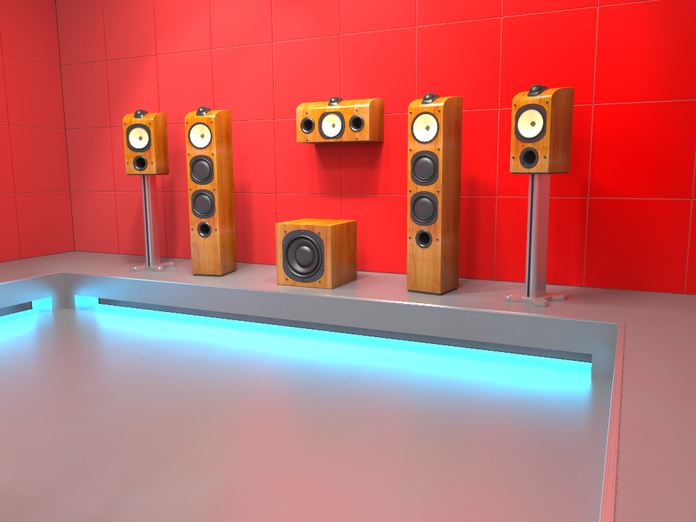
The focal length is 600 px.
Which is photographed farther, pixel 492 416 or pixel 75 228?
pixel 75 228

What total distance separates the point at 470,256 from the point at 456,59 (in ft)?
3.80

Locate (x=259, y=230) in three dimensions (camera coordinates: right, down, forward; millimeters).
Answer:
(-627, -214, 4258)

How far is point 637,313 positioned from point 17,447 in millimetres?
2584

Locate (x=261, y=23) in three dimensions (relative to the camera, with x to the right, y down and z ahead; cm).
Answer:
(-58, -158, 402)

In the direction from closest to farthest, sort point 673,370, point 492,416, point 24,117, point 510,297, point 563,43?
point 673,370 → point 492,416 → point 510,297 → point 563,43 → point 24,117

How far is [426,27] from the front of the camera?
3556 millimetres

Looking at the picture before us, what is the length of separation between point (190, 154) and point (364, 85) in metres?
1.16

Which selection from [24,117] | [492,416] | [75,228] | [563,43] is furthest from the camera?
[75,228]

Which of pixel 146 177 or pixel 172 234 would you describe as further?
pixel 172 234

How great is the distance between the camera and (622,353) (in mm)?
2171

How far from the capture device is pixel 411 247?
325 cm

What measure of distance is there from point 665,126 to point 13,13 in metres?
4.47

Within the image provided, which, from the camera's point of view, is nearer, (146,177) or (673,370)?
(673,370)

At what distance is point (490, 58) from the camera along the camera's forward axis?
3428 millimetres

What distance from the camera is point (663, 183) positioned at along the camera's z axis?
124 inches

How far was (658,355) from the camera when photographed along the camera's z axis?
2.16m

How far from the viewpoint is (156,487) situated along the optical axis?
1.77 meters

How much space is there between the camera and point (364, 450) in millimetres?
1987

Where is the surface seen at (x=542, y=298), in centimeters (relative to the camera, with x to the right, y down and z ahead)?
(96, 19, 299)

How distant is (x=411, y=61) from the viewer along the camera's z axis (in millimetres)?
3624

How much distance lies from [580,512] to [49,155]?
4630 millimetres

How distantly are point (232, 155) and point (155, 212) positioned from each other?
2.27 feet
